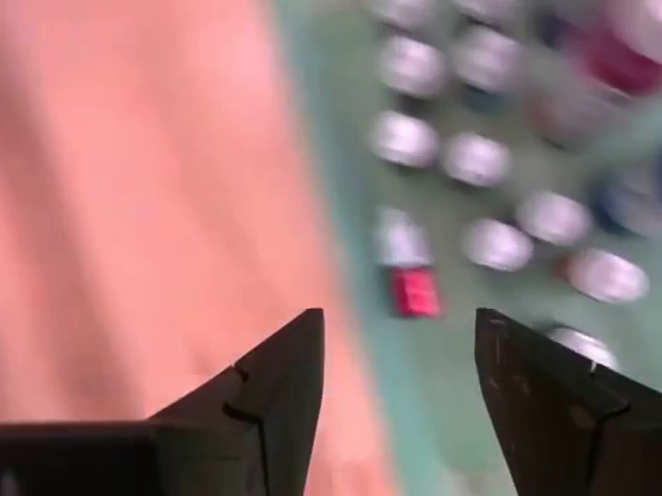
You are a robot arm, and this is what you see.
How far forward along the gripper's pointing direction does the white cap at (x=607, y=277) sit relative to the gripper's fingertips?
=> 6.6 cm
Give the horizontal offset in the image from the fingertips to the white cap at (x=607, y=277).
=> Right 8.7 cm
